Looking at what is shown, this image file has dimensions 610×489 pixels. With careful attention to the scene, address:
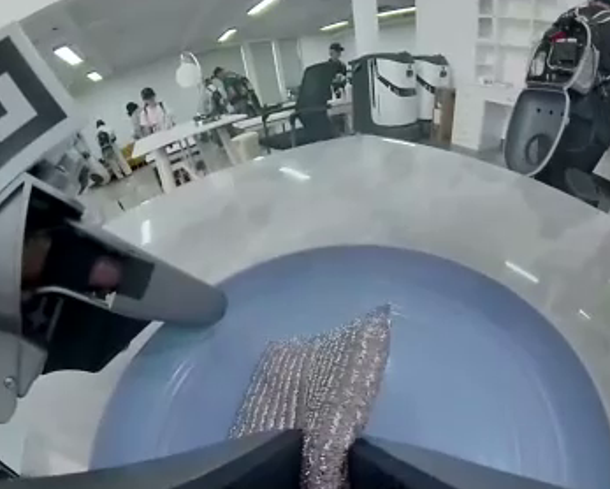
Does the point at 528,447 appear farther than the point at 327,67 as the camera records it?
No

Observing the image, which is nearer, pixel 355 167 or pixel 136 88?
pixel 355 167

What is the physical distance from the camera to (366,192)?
14.04 inches

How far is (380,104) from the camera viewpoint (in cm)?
297.1

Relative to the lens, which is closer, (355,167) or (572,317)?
(572,317)

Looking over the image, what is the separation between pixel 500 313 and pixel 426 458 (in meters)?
0.11

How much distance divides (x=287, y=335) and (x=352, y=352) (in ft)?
0.25

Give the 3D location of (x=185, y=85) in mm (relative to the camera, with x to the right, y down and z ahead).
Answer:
(-649, -891, 1369)

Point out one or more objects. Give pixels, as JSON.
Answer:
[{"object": "glittery mesh scrubber", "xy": [322, 375]}]

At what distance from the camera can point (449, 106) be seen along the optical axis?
2.92 meters

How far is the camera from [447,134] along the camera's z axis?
304.5cm

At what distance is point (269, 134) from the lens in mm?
2310

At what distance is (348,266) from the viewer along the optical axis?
0.19 meters

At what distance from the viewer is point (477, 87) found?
256.7 cm

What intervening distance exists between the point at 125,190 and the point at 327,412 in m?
4.25

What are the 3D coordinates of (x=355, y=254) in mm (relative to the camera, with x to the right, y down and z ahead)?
(37, 6, 194)

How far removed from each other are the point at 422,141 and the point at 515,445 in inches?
142.74

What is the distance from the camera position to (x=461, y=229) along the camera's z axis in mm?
255
